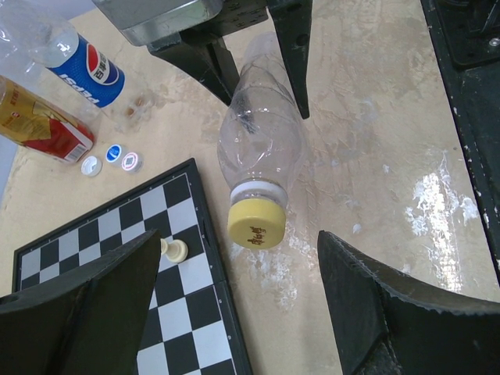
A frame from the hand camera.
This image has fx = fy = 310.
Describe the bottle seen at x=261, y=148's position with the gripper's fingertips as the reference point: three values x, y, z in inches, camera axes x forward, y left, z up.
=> 0.8, -0.5, 1.9
